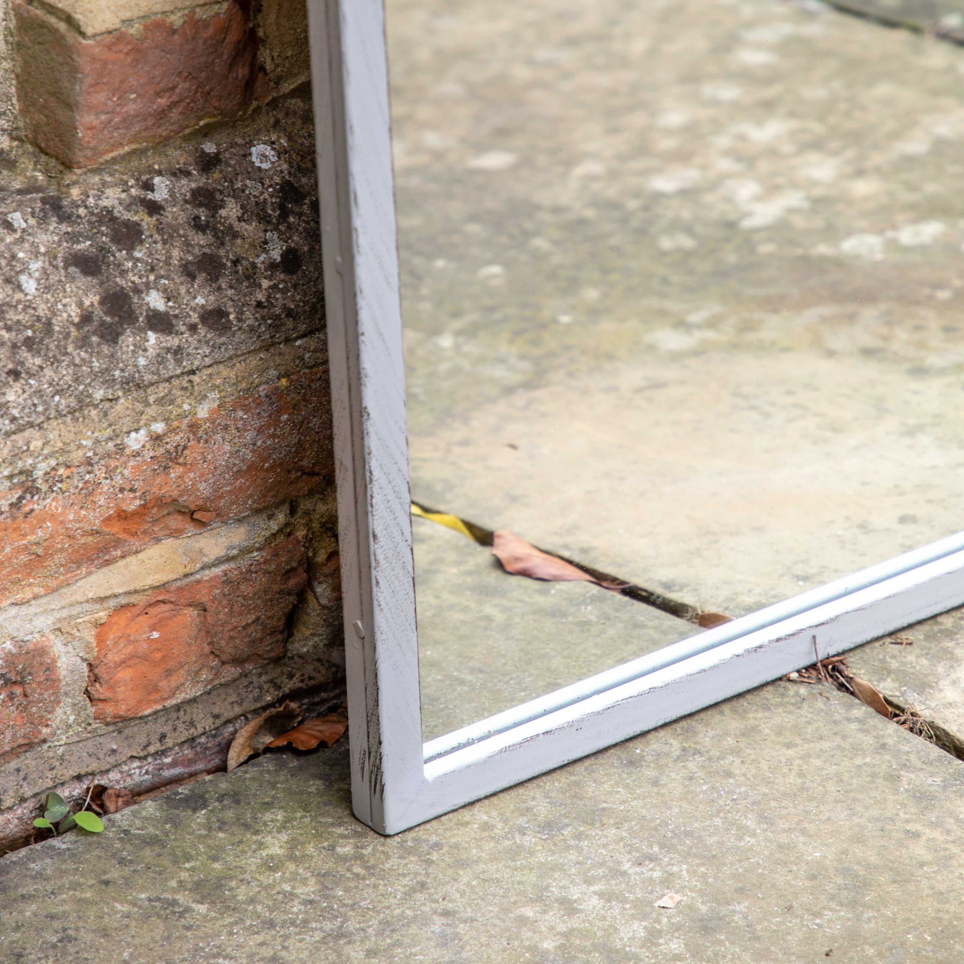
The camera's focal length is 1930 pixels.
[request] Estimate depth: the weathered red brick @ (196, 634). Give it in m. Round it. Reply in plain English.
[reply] The estimated depth of the weathered red brick @ (196, 634) from the camera is 1.22 metres.
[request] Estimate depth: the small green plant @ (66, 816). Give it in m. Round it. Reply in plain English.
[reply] The estimated depth of the small green plant @ (66, 816) from the camera is 1.20 metres.
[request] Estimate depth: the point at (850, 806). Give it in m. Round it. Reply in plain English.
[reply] The estimated depth of the point at (850, 806) from the camera is 1.21 metres.
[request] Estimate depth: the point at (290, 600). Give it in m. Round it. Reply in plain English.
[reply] The estimated depth of the point at (290, 600) from the camera is 1.26 metres.
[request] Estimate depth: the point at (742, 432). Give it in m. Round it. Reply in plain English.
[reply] The estimated depth of the point at (742, 432) from the camera is 1.63 metres.
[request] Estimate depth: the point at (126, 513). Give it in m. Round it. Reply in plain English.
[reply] The estimated depth of the point at (126, 513) from the camera is 1.17 metres.
